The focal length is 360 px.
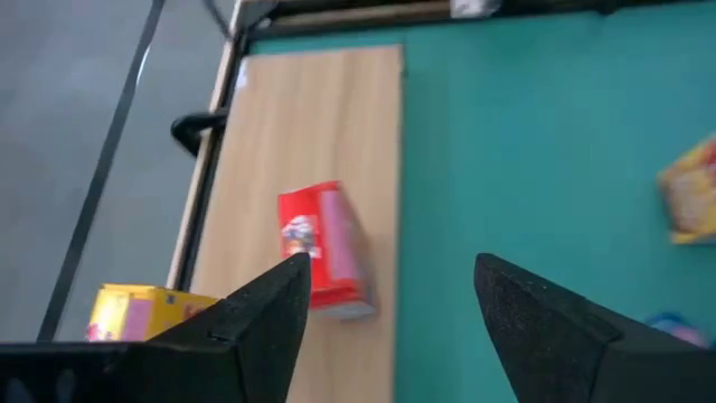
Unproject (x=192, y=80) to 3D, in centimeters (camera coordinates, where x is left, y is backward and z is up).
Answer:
(78.7, -168.5, 58.4)

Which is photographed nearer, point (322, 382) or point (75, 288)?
point (322, 382)

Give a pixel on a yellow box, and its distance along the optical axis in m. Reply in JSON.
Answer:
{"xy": [141, 311], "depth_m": 0.213}

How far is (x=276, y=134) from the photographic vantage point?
0.39 m

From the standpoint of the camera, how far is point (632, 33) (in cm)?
40.8

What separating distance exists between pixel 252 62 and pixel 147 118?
1.49m

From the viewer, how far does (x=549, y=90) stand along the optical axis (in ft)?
1.32

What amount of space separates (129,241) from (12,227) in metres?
0.60

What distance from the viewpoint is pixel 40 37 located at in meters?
1.96

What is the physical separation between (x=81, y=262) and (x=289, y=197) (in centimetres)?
163.8

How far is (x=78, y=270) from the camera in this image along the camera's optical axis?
4.671 ft

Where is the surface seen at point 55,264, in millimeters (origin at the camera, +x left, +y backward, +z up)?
(1236, -1449, -242)

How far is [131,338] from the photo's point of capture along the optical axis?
20.8 centimetres

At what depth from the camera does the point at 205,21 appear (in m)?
1.81

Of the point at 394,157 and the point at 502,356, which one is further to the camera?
the point at 394,157

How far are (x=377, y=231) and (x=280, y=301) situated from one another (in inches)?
10.25

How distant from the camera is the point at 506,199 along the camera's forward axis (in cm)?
36.7

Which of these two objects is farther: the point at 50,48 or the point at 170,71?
the point at 50,48
